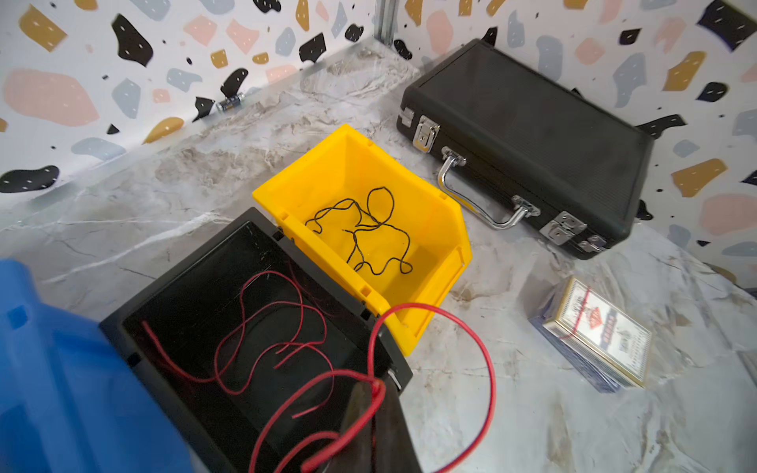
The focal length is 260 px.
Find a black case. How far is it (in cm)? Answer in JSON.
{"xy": [545, 148], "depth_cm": 31.9}
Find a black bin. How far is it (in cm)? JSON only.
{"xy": [187, 306], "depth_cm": 20.9}
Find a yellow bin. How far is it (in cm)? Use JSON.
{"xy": [345, 166], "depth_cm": 29.2}
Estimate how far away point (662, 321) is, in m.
0.313
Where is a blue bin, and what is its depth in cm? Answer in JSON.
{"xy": [82, 419], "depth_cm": 12.8}
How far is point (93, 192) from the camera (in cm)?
28.7
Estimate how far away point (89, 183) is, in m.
0.295
